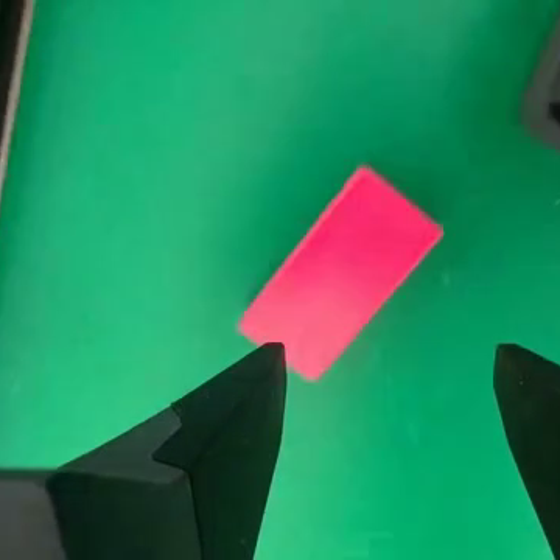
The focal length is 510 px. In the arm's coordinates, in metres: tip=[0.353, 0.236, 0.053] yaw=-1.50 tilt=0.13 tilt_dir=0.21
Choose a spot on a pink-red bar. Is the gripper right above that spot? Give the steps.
Pink-red bar: pixel (372, 235)
Going straight down, the gripper lands at: (380, 295)
Error right in the image ≈ -0.003 m
Error up in the image ≈ 0.023 m
Image right, in the arm's axes = (cos(yaw), sin(yaw)) = (cos(-1.50), sin(-1.50)) = (0.071, -0.997)
Image up, in the arm's axes = (-sin(yaw), cos(yaw)) = (0.997, 0.071)
Move = error right × image right + error up × image up = -0.003 × (0.071, -0.997) + 0.023 × (0.997, 0.071) = (0.023, 0.005) m
Goal = tip + move = (0.353, 0.236) + (0.023, 0.005) = (0.376, 0.241) m
Distance to move = √(0.023² + 0.005²) = 0.024 m
Lined up (within 0.02 m)? 0.024 ≥ 0.02, so no
